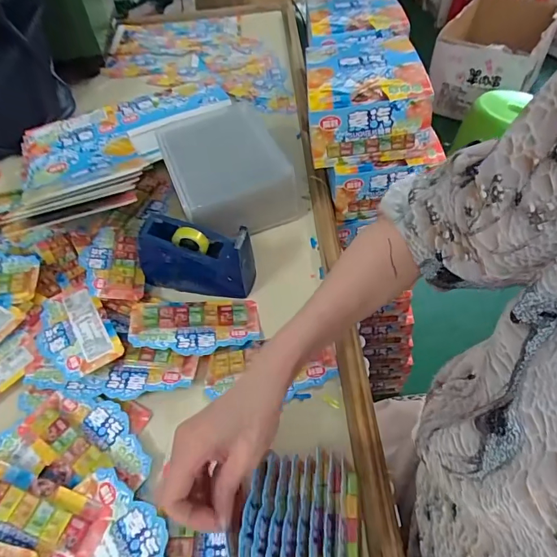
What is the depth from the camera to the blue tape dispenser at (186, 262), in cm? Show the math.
Opposite edges: (138, 248), (255, 265)
Real span across the line of sight ≈ 14.5 cm
Span in pixels = √((255 - 138)² + (265 - 248)²) = 118 px
Focal length ≈ 430 px
Distance = focal length × real span / span in pixels = 430 × 14.5 / 118 = 52.8 cm
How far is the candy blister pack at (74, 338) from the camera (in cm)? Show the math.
Opposite edges: (53, 297), (93, 372)
Real span across the line of sight ≈ 9.8 cm
Span in pixels = √((93 - 53)² + (372 - 297)²) = 85 px
Distance = focal length × real span / span in pixels = 430 × 9.8 / 85 = 49.6 cm
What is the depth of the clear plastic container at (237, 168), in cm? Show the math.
Opposite edges: (212, 111), (255, 233)
Real span across the line of sight ≈ 19.1 cm
Span in pixels = √((255 - 212)² + (233 - 111)²) = 129 px
Distance = focal length × real span / span in pixels = 430 × 19.1 / 129 = 63.7 cm
